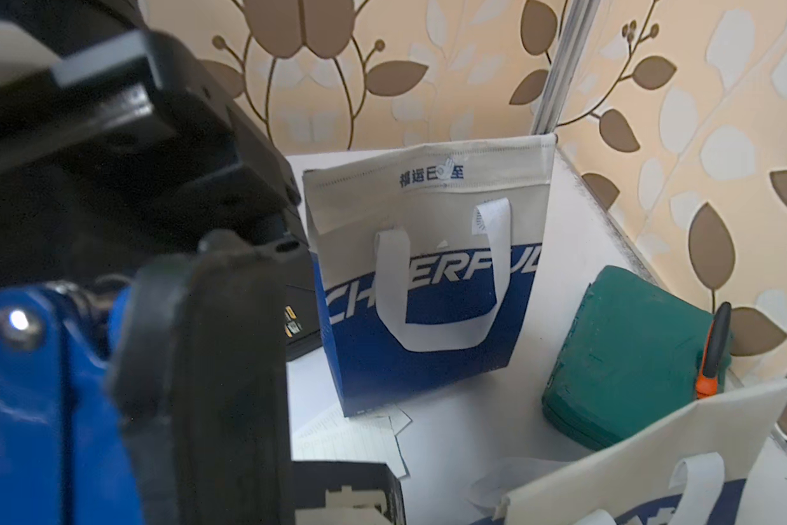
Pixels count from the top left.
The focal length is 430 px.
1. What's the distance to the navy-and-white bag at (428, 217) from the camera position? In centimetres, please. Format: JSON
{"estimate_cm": 32.5}
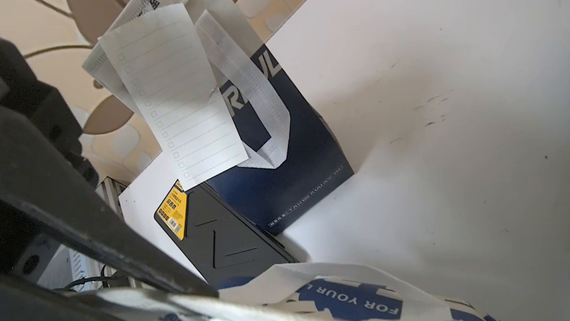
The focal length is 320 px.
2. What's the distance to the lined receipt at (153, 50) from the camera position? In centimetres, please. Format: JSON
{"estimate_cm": 23.9}
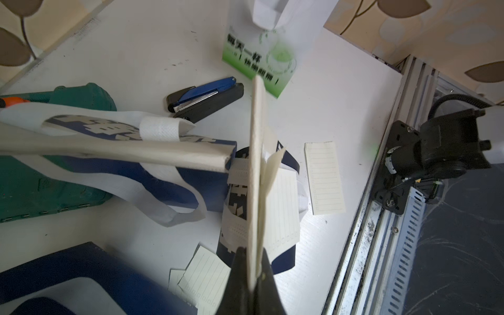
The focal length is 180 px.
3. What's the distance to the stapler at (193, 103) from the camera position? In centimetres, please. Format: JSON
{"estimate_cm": 34.7}
